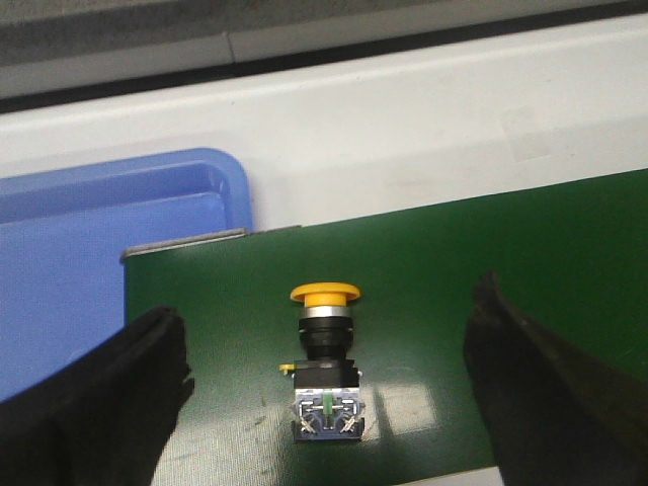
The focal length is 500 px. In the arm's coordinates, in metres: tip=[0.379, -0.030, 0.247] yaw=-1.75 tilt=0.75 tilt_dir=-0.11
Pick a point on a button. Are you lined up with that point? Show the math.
Button: pixel (324, 358)
Going straight down, the gripper lands at: (330, 400)
Offset right in the image ≈ -0.004 m
Offset up in the image ≈ 0.020 m
Image right, in the arm's axes = (cos(yaw), sin(yaw)) = (cos(-1.75), sin(-1.75)) = (-0.178, -0.984)
Image up, in the arm's axes = (-sin(yaw), cos(yaw)) = (0.984, -0.178)
Move = offset right × image right + offset up × image up = -0.004 × (-0.178, -0.984) + 0.020 × (0.984, -0.178) = (0.020, 0.000) m
New position = tip + move = (0.379, -0.030) + (0.020, 0.000) = (0.399, -0.030) m
Distance to move = √(0.020² + 0.000²) = 0.02000 m
Lined up (within 0.02 m)? 0.02000 ≥ 0.02, so no
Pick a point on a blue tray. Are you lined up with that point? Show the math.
Blue tray: pixel (112, 274)
Going straight down, the gripper lands at: (330, 400)
Offset right in the image ≈ -0.159 m
Offset up in the image ≈ 0.085 m
Image right, in the arm's axes = (cos(yaw), sin(yaw)) = (cos(-1.75), sin(-1.75)) = (-0.178, -0.984)
Image up, in the arm's axes = (-sin(yaw), cos(yaw)) = (0.984, -0.178)
Move = offset right × image right + offset up × image up = -0.159 × (-0.178, -0.984) + 0.085 × (0.984, -0.178) = (0.112, 0.141) m
New position = tip + move = (0.379, -0.030) + (0.112, 0.141) = (0.491, 0.111) m
Distance to move = √(0.112² + 0.141²) = 0.180 m
Lined up (within 0.02 m)? 0.180 ≥ 0.02, so no
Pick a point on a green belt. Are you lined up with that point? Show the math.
Green belt: pixel (506, 263)
Going straight down, the gripper lands at: (330, 400)
Offset right in the image ≈ 0.099 m
Offset up in the image ≈ 0.077 m
Image right, in the arm's axes = (cos(yaw), sin(yaw)) = (cos(-1.75), sin(-1.75)) = (-0.178, -0.984)
Image up, in the arm's axes = (-sin(yaw), cos(yaw)) = (0.984, -0.178)
Move = offset right × image right + offset up × image up = 0.099 × (-0.178, -0.984) + 0.077 × (0.984, -0.178) = (0.058, -0.111) m
New position = tip + move = (0.379, -0.030) + (0.058, -0.111) = (0.437, -0.141) m
Distance to move = √(0.058² + (-0.111)²) = 0.125 m
Lined up (within 0.02 m)? 0.125 ≥ 0.02, so no
